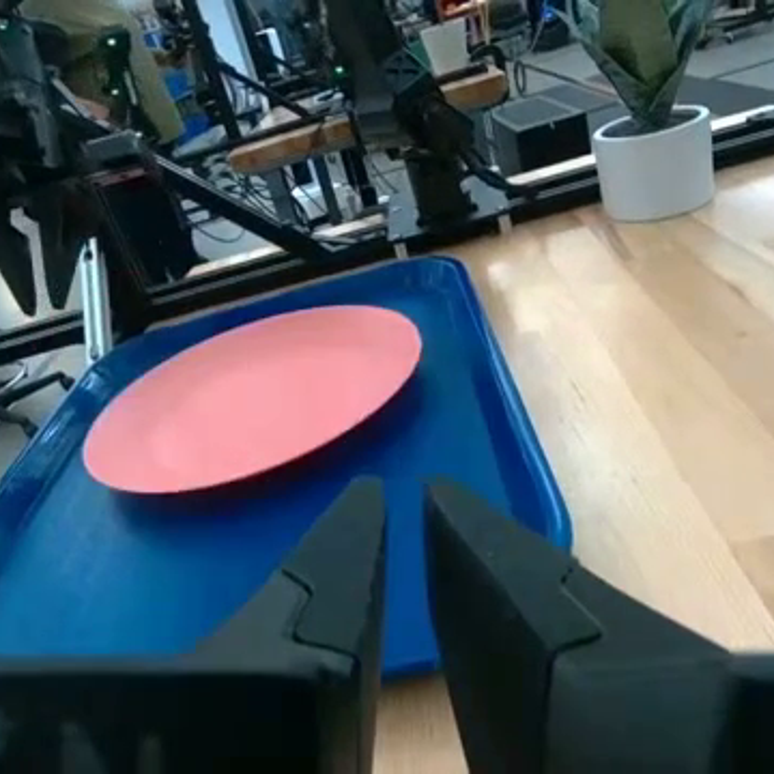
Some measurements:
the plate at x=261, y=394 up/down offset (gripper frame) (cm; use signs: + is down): 13.3
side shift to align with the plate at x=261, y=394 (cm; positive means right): -8.1
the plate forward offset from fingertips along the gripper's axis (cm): 39.0
